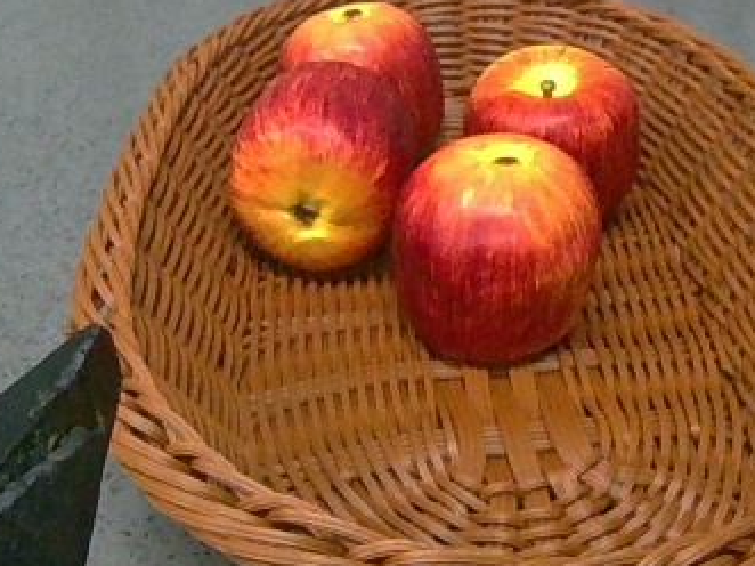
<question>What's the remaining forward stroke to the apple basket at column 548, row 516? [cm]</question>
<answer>Approx. 8.6 cm.</answer>
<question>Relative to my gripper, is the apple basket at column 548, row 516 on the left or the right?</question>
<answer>Right.</answer>
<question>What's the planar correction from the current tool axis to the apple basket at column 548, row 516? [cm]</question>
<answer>3.1 cm right, 14.0 cm down.</answer>
